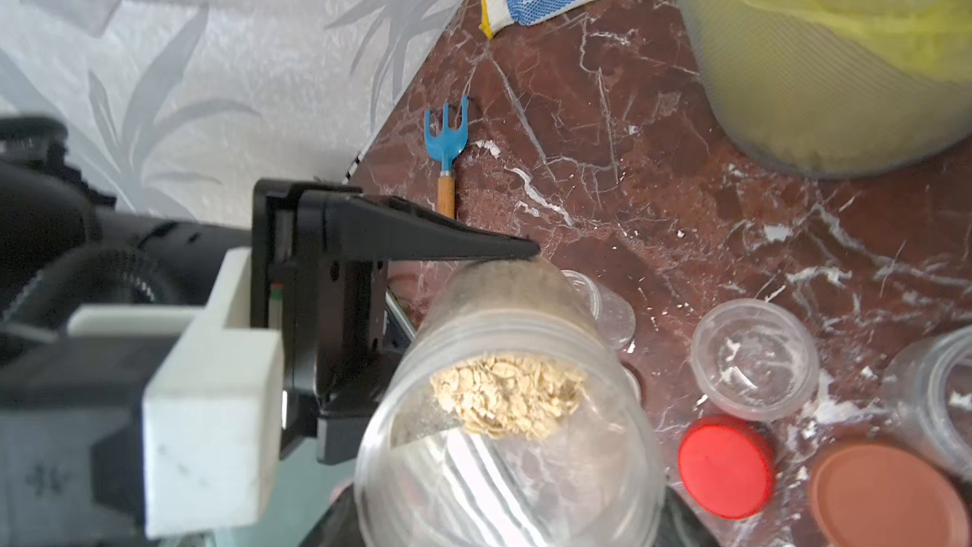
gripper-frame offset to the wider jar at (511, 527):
0.1 cm right; 1.4 cm down; 0.4 cm forward.
